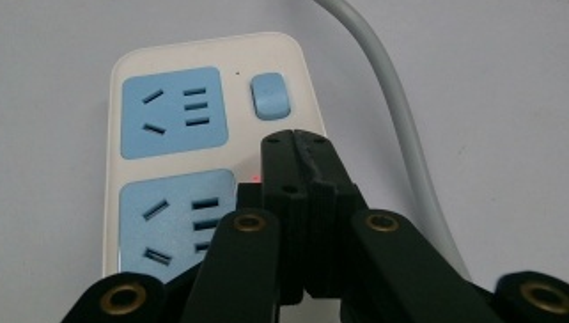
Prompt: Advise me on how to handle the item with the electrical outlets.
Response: Hold it by its outer casing, keep the metal parts of the gripper away from the socket slots, and avoid tugging on the cord.

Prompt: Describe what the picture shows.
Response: A black gripper is held over a white power strip with blue socket panels and a blue switch, lying on a plain pale grey surface beside a grey cable.

Prompt: At what distance from the camera does the strip at 158,55 appear? Use inches.
Response: 5in

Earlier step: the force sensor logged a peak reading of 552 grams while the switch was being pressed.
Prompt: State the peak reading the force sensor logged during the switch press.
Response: The peak reading was 552 grams.

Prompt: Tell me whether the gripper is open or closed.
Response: The gripper is closed, with its two fingertips pressed together.

Prompt: Where along the depth axis is pixel 11,165, counting from the camera? Use inches.
Response: 6in

